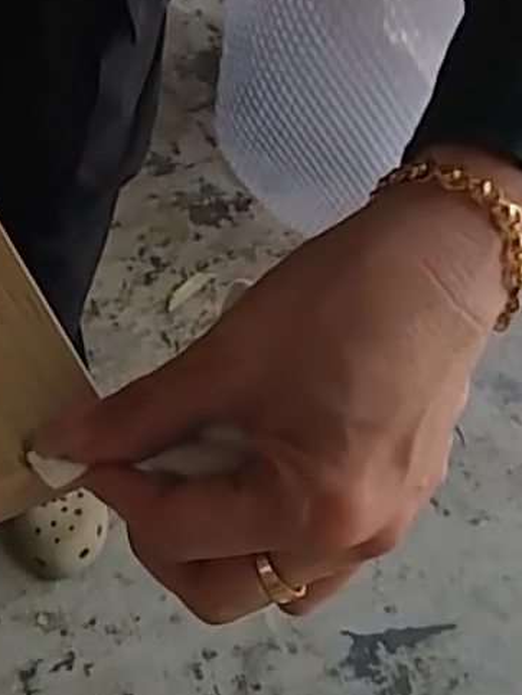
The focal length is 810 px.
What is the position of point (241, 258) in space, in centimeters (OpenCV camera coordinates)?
(-3.1, -12.1, 116.4)

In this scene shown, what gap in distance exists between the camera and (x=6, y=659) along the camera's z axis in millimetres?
768

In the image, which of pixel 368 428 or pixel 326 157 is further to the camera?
pixel 326 157

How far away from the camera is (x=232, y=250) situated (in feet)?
3.83

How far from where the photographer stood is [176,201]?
1205 millimetres

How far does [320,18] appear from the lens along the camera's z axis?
87.2cm

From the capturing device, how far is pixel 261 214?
1198 mm

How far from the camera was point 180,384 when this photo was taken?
198 mm

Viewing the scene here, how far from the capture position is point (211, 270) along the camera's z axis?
3.740ft

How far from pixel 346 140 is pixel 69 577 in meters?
0.58

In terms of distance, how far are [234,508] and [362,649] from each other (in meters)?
0.72

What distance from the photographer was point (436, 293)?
0.18 m

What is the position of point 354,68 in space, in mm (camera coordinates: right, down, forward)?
(92, -285, 901)

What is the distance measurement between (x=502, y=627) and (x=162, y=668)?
1.211 ft

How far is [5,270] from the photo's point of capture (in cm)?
25.7

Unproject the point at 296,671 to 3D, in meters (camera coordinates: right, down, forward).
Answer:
(0.036, 0.331, 0.806)

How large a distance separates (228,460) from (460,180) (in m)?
0.08

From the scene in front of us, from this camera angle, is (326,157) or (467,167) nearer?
(467,167)

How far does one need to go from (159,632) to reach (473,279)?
2.341 ft

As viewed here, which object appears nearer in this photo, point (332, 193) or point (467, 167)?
point (467, 167)

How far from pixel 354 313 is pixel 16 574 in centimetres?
74.3
